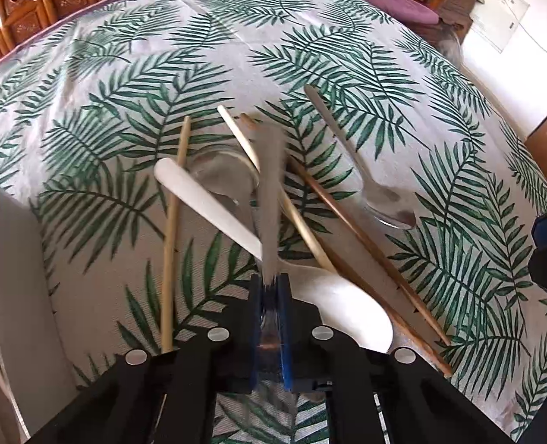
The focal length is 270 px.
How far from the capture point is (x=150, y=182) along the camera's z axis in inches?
6.06

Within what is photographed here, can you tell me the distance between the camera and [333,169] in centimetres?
17.0

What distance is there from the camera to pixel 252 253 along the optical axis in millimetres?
139

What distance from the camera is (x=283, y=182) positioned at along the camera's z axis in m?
0.16

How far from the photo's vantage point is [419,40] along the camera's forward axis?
0.29 metres

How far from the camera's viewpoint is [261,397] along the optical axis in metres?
0.11

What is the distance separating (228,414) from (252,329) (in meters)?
0.07

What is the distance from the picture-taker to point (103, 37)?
0.23 m

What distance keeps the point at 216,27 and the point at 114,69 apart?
0.12 m

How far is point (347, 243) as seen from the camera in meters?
0.15

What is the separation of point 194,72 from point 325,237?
18.0cm

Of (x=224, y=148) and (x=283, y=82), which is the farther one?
(x=283, y=82)

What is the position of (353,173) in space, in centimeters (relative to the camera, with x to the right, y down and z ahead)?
(5.4, -3.3, 17.0)

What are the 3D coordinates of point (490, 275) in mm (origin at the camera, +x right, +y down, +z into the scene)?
(165, 41, 149)

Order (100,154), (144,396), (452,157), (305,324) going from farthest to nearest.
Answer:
1. (452,157)
2. (100,154)
3. (305,324)
4. (144,396)

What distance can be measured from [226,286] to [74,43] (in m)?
0.40

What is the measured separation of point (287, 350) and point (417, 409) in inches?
1.70

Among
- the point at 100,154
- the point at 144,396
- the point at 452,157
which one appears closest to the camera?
the point at 144,396

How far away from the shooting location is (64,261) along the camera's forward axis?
12.7 centimetres

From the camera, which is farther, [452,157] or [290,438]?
[452,157]

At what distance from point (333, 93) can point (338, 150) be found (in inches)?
2.52

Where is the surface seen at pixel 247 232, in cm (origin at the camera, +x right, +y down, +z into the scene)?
(-1.4, 0.5, 13.8)
